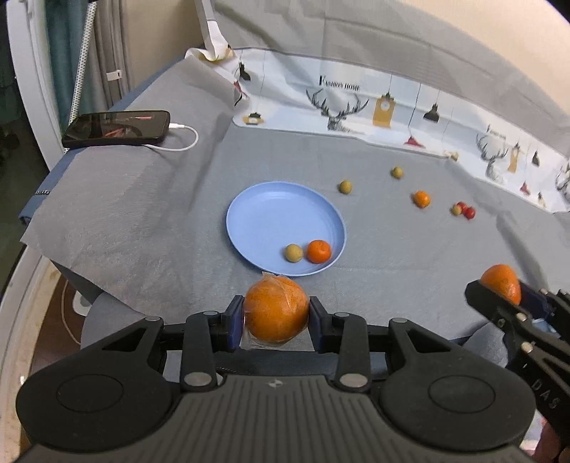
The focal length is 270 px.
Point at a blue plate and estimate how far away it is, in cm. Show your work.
Pixel: (264, 210)
Edges: (225, 218), (346, 239)
Span in the image = √((346 − 225)² + (239 − 218)²) = 123 px
Real span ≈ 19.8 cm
Distance = focal length × real span / span in the image = 270 × 19.8 / 123 = 43.5 cm
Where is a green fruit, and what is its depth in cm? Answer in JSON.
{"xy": [293, 253], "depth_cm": 39.7}
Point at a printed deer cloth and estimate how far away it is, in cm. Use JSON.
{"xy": [356, 103], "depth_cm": 68.7}
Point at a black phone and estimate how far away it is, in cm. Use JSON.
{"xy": [118, 129], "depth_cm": 29.4}
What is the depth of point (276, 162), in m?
0.562
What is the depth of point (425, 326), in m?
0.369
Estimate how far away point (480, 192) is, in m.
0.593
